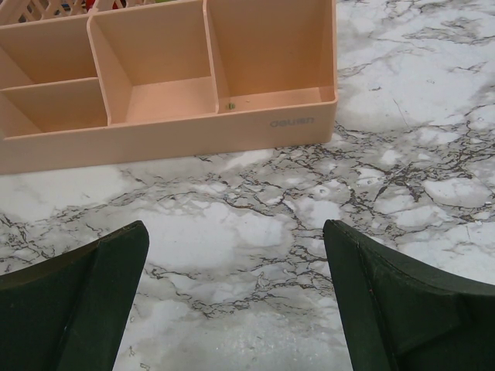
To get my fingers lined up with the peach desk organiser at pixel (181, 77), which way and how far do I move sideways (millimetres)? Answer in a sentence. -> Measured sideways from the fingers, the position of the peach desk organiser at pixel (181, 77) is 49 mm to the left.
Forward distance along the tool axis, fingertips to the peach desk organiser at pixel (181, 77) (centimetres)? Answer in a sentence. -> Ignoring sideways offset, the peach desk organiser at pixel (181, 77) is ahead of the fingertips along the approach axis by 15.1 cm.
